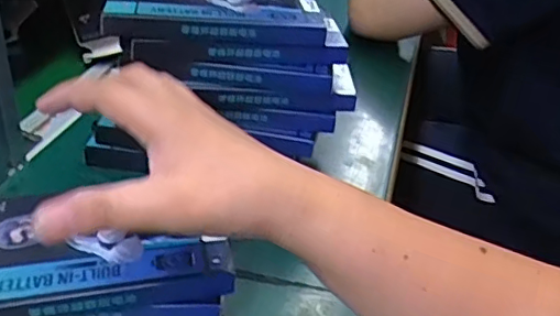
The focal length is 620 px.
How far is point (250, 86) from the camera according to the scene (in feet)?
1.596

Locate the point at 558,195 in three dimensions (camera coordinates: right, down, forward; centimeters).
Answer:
(39.3, 5.3, 85.3)

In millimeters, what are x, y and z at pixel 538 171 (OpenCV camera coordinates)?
(375, 20, 877)

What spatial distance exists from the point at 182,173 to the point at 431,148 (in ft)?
2.403

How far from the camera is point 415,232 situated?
328 millimetres

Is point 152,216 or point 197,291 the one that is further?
point 197,291

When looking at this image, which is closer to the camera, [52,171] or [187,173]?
[187,173]

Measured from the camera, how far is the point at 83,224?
0.935 ft

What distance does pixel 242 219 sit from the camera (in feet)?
0.992

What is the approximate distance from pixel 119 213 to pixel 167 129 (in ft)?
0.169

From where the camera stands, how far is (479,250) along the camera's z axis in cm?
32.4

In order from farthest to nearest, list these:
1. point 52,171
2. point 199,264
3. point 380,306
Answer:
point 52,171 > point 199,264 > point 380,306

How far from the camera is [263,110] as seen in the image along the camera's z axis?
497mm

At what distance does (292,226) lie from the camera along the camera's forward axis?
31.1 centimetres

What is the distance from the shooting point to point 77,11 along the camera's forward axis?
0.734 metres

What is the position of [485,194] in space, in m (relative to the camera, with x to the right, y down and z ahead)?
(0.306, 0.054, 0.907)

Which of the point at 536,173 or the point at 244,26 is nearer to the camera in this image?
the point at 244,26

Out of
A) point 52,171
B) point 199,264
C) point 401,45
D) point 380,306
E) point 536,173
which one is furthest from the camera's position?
point 536,173

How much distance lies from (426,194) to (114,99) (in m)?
0.706

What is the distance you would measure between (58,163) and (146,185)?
27.0cm

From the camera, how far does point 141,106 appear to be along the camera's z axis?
321 millimetres

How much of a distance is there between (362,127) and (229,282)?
29.3 centimetres

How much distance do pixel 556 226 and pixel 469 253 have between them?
62.5 cm
